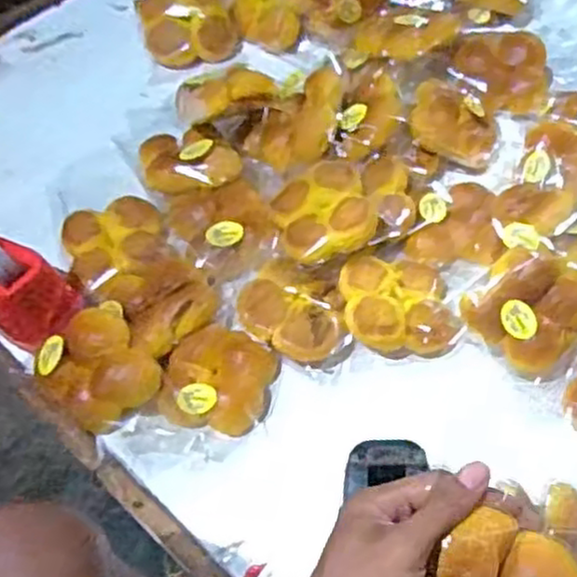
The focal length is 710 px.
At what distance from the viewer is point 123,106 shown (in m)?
0.993

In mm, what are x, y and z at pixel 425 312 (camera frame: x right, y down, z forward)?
(140, 25, 718)

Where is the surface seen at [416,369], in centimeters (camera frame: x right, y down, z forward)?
(13.2, 8.5, 73.0)

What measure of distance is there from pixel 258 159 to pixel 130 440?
34.1 cm

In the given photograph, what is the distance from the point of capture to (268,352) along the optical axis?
72.6 cm

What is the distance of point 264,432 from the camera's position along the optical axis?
2.345 feet

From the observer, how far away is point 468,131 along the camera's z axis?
845 millimetres

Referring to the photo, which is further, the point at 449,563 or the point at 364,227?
the point at 364,227

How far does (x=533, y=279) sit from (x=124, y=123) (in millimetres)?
568

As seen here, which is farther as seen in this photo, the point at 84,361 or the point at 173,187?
the point at 173,187

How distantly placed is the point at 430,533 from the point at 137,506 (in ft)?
1.257

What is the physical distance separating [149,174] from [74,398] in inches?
10.86

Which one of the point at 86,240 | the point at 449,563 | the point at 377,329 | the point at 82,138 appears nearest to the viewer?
the point at 449,563

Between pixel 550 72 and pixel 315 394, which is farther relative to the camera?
pixel 550 72

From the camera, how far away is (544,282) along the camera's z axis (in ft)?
2.126

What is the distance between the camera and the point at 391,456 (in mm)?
574

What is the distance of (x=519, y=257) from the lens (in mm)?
666

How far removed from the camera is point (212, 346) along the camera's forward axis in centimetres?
73.9

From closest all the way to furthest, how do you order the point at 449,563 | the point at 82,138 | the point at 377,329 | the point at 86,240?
the point at 449,563
the point at 377,329
the point at 86,240
the point at 82,138

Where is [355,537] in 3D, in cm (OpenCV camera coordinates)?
(3.5, 13.2, 36.7)

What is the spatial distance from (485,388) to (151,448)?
1.103 ft

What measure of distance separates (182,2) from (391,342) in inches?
21.42

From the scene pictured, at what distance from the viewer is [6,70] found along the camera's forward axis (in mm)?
1058
